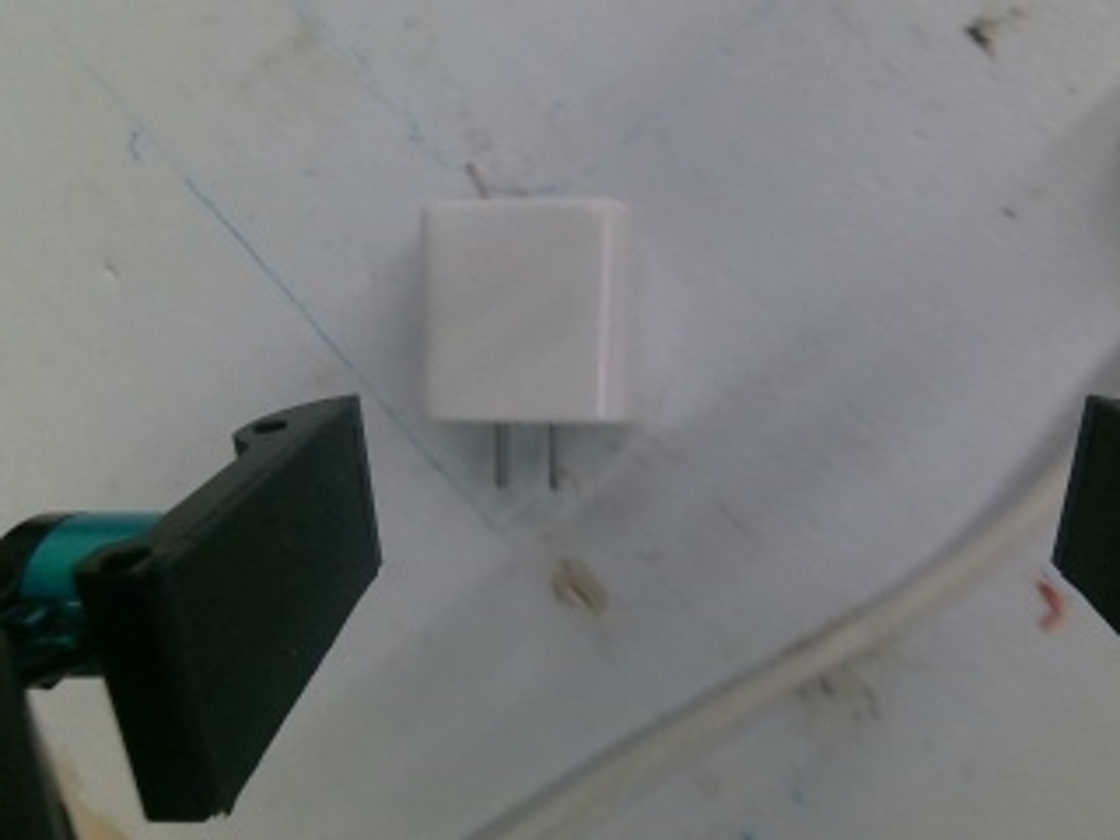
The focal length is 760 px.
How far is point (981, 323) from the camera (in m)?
0.180
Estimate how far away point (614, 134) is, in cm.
18.9
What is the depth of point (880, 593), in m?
0.182
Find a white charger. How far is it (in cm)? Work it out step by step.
Pixel: (526, 253)
Opposite edges: (428, 344), (628, 344)
Size in the image = 628 - 428 = 200 px
Actual size ~ 4.3 cm
Depth = focal length * actual size / size in the image = 760 * 4.3 / 200 = 16.3 cm
